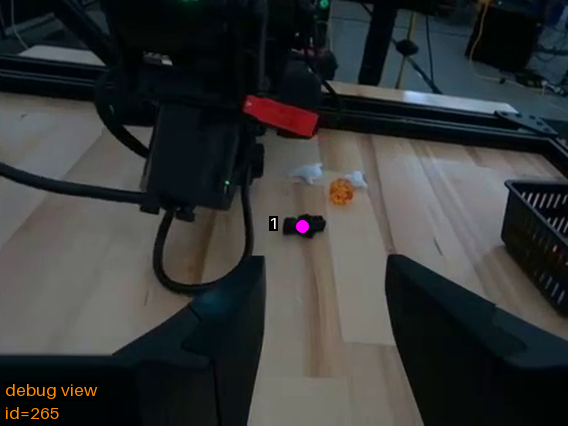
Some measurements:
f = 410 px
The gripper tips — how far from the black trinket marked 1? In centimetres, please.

approx. 21.5 cm

